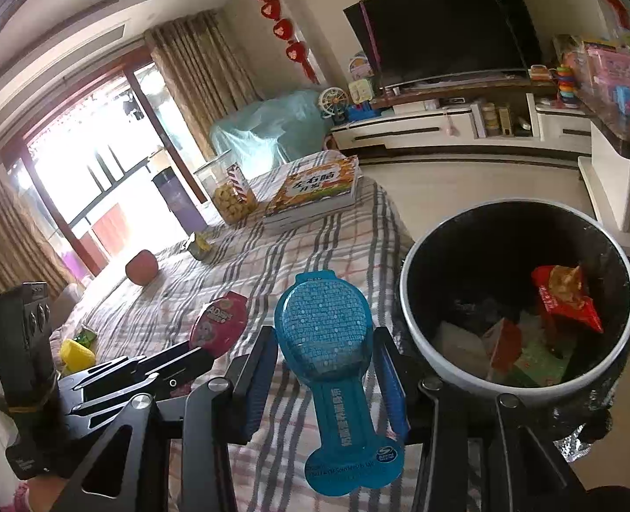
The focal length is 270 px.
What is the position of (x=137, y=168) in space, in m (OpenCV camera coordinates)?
(-2.400, -1.199, 2.948)

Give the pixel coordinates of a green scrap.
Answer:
[86, 335]

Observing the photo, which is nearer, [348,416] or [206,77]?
[348,416]

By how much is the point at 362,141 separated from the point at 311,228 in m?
1.73

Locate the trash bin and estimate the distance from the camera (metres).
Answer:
(408, 313), 0.174 metres

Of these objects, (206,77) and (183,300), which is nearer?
(183,300)

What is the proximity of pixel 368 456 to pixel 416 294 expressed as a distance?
0.485 feet

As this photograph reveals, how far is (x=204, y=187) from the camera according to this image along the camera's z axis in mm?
562

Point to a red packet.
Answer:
[566,296]

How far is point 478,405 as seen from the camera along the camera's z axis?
63 millimetres

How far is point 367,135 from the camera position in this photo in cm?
181.6

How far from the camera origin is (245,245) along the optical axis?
0.46 metres

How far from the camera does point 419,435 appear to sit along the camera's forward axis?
0.199 ft

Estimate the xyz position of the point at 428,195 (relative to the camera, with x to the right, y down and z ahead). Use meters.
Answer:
(0.589, -0.316, 1.300)

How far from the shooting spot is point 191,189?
251.7cm

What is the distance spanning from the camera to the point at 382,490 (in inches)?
4.41

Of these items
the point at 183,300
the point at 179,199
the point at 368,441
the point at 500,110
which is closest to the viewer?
the point at 368,441

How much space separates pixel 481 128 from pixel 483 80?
0.31 meters

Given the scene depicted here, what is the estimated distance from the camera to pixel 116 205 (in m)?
2.84

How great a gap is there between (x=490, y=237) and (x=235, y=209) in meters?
0.50
